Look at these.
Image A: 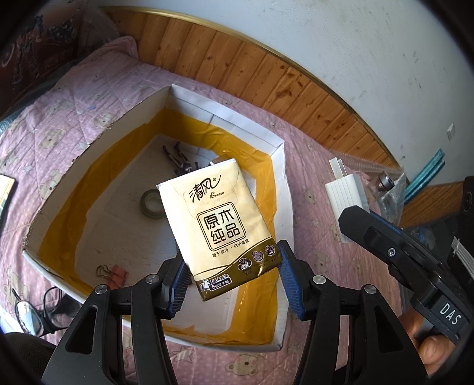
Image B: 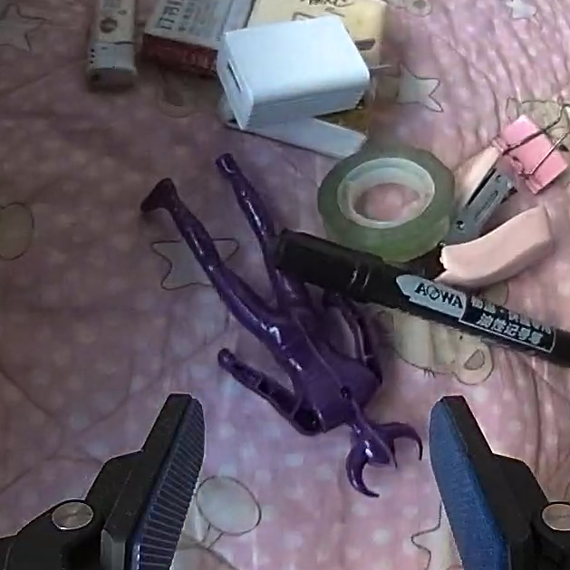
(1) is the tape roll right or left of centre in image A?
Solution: Left.
